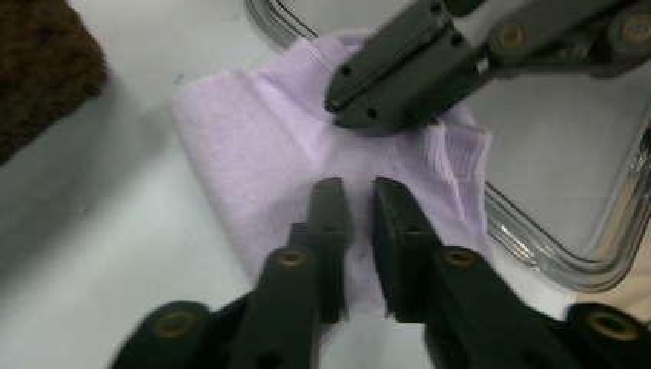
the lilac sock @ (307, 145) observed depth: 94 millimeters
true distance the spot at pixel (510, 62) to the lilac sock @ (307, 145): 54 millimeters
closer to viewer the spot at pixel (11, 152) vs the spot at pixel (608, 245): the spot at pixel (11, 152)
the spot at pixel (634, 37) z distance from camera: 66 millimeters
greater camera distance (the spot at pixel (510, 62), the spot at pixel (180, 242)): the spot at pixel (180, 242)
